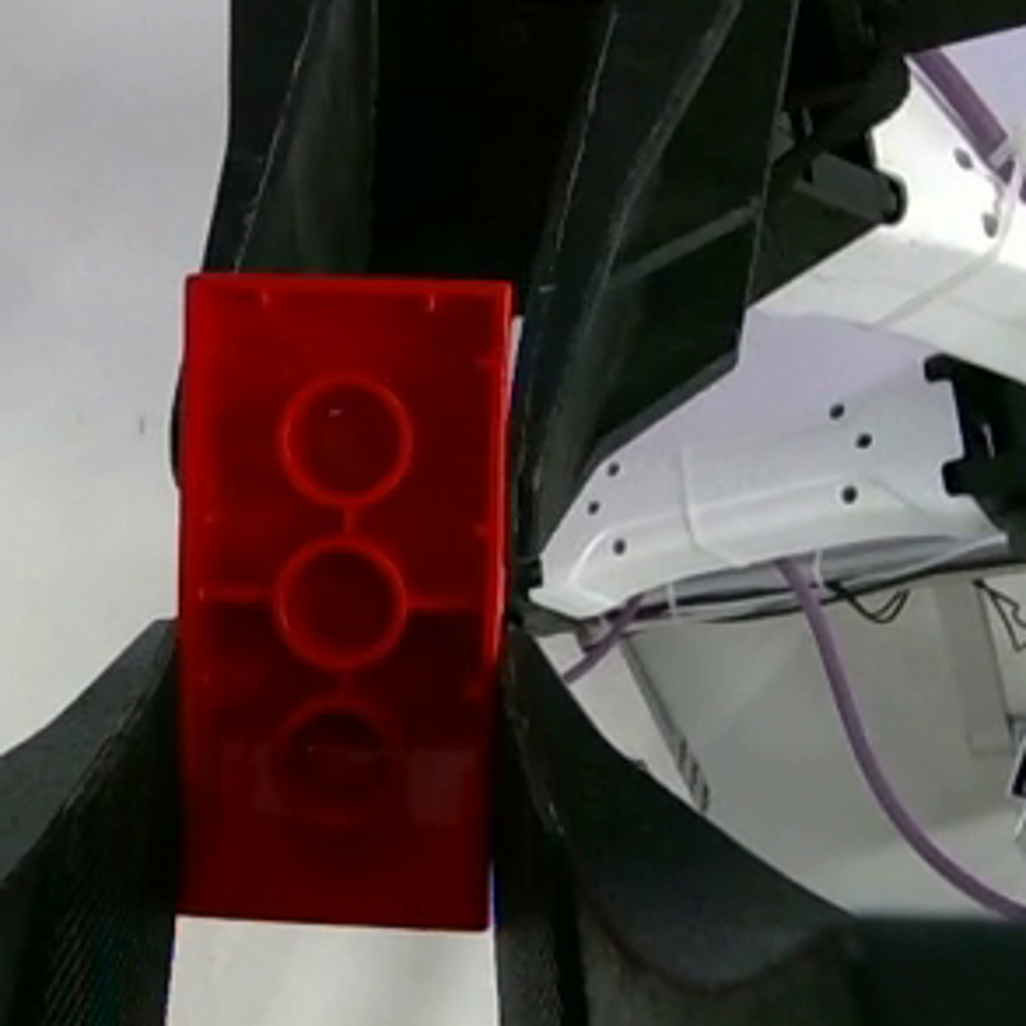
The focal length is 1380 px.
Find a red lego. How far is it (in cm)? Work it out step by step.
Position in the image: (341, 397)
Opposite edges: (337, 924), (348, 279)
Apparent span = sqrt((348 - 337)^2 + (924 - 279)^2) = 645 px
Actual span ≈ 6.2 cm
Depth = focal length * actual span / apparent span = 1380 * 6.2 / 645 = 13.3 cm
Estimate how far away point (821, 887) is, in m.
1.345
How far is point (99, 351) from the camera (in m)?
0.620
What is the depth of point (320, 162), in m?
0.188
